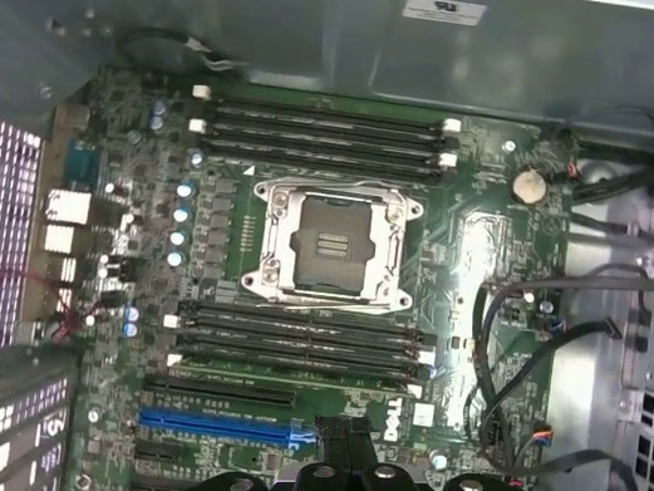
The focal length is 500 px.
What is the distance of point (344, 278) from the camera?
11.77 inches

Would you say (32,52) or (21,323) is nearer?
(32,52)

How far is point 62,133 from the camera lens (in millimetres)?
280

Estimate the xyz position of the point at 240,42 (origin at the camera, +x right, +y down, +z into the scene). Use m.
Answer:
(-0.044, -0.104, 0.253)

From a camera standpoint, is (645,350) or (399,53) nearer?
(399,53)

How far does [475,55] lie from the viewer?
0.761 feet

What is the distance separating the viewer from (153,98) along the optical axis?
0.30m

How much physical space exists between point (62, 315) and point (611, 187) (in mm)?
353

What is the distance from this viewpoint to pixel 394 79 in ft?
0.91

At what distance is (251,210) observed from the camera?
30.2cm

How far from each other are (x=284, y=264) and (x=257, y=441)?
0.11 m

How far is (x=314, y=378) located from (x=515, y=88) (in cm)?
19.9

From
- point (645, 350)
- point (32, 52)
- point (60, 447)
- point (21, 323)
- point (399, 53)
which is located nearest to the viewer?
point (32, 52)

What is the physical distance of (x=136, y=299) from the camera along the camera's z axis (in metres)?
0.30

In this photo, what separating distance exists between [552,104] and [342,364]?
193 millimetres

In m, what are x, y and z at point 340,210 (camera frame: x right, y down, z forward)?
(0.008, -0.021, 0.301)

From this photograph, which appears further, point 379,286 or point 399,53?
point 379,286

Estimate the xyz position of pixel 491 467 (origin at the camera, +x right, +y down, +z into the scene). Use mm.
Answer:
(100, 135, 298)

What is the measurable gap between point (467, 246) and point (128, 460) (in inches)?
9.62

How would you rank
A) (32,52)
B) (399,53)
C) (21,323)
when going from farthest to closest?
(21,323) → (399,53) → (32,52)

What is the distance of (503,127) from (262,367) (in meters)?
0.21

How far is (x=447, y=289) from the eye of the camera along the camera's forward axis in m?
0.30

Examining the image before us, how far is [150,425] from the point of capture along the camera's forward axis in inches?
11.34
